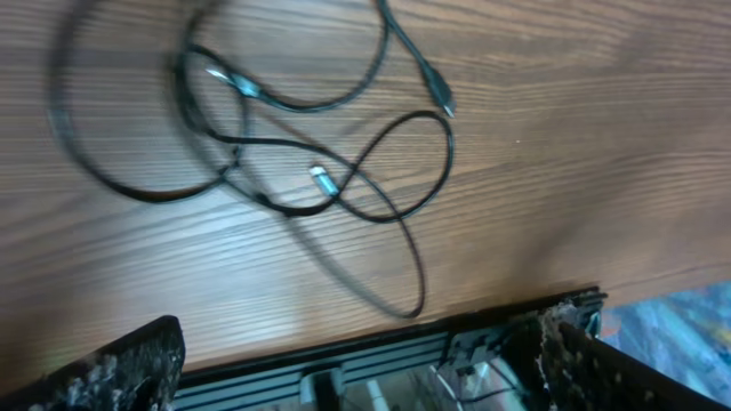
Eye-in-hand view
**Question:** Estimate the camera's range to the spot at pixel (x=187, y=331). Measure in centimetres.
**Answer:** 33.9 centimetres

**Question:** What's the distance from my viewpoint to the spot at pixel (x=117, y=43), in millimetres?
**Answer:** 212 millimetres

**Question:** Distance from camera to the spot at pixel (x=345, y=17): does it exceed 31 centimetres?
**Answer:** nope

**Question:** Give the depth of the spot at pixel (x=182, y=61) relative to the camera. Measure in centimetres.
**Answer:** 22.7 centimetres

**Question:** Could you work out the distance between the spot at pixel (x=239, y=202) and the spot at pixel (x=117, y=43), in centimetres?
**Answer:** 12.7 centimetres

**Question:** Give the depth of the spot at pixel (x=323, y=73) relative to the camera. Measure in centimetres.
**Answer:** 25.7 centimetres

